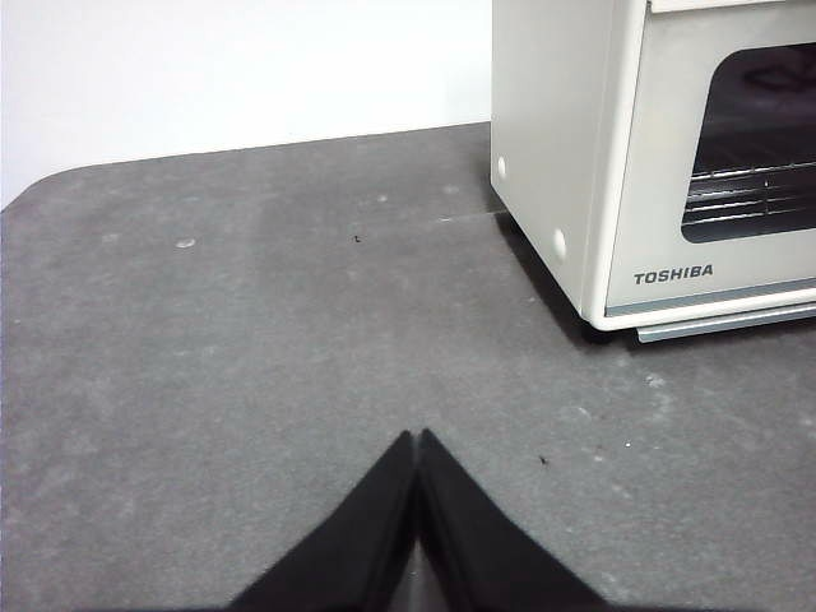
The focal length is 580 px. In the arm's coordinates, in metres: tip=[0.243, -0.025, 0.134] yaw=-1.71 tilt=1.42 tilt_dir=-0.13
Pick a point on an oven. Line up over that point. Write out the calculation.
Oven: pixel (663, 167)
Where the gripper would land: below the picture
Error right in the picture: about 0.108 m
Error up in the picture: about 0.159 m
Picture right, in the arm's axes = (cos(yaw), sin(yaw)) = (cos(-1.71), sin(-1.71)) = (-0.139, -0.990)
Picture up, in the arm's axes = (-sin(yaw), cos(yaw)) = (0.990, -0.139)
Move = error right * picture right + error up * picture up = 0.108 * (-0.139, -0.990) + 0.159 * (0.990, -0.139) = (0.142, -0.129) m
Goal = tip + move = (0.243, -0.025) + (0.142, -0.129) = (0.385, -0.154) m
Distance to move = sqrt(0.142^2 + (-0.129)^2) = 0.192 m
Lined up already (within 0.02 m)? 0.192 >= 0.02, so no
